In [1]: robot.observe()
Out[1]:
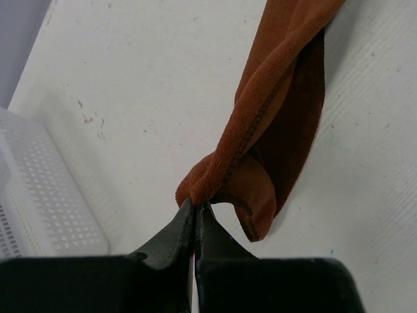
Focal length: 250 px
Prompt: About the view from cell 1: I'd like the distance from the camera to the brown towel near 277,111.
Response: The brown towel near 277,111 sits about 0.237 metres away.

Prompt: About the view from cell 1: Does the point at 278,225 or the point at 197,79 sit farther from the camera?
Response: the point at 197,79

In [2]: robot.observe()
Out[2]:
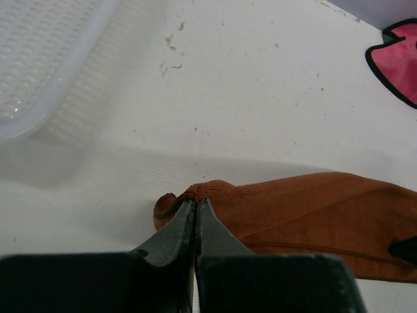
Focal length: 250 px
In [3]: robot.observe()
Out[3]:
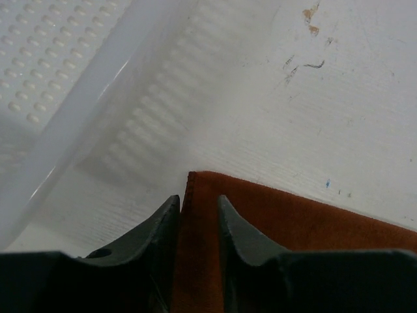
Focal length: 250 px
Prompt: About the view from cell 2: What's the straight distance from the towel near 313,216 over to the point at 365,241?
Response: I'd say 0.104 metres.

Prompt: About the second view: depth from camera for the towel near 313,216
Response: That's 0.362 metres.

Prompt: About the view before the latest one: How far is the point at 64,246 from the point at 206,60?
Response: Roughly 0.288 metres in a straight line.

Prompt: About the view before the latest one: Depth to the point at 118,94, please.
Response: I'd say 0.306 metres.

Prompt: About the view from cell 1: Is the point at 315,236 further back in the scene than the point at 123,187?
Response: Nope.

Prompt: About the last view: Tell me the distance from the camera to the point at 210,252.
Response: Roughly 0.179 metres from the viewpoint.

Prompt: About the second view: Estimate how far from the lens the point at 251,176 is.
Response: It's about 0.346 metres away.

